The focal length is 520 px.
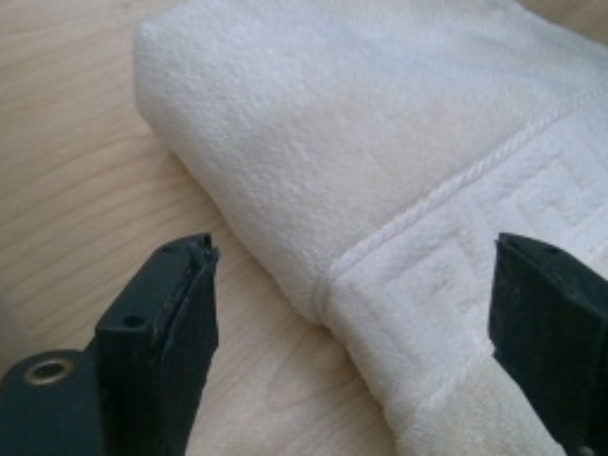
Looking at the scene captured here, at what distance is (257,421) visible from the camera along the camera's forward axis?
0.156m

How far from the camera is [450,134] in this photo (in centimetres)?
16.8

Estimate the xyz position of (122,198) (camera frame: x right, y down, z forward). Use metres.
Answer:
(-0.072, -0.012, 0.202)

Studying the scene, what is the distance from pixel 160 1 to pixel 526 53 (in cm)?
19.1

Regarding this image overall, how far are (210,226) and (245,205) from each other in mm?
40

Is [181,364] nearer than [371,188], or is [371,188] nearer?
[181,364]

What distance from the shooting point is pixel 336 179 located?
15.2 centimetres

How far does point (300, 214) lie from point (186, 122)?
0.055 metres

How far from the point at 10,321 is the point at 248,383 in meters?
0.073

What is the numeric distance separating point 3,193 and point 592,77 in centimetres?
23.0

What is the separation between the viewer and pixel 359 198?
0.151m

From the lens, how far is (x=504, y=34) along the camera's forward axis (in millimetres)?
220

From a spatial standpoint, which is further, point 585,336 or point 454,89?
point 454,89

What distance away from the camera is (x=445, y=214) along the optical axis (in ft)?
0.508

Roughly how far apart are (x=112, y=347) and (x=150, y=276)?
0.054 feet

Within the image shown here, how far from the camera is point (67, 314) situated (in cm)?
17.2

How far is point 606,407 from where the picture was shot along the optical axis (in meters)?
0.072

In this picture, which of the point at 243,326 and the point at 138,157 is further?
the point at 138,157

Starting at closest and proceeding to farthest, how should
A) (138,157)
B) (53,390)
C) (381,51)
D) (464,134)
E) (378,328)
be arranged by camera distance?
(53,390)
(378,328)
(464,134)
(381,51)
(138,157)

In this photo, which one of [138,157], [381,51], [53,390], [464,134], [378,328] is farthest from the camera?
[138,157]

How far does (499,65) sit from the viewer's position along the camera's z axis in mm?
198

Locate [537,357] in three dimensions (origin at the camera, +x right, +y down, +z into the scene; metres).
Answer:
(0.039, 0.022, 0.085)

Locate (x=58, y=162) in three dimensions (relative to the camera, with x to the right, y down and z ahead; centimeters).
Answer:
(-10.1, -2.7, 21.1)
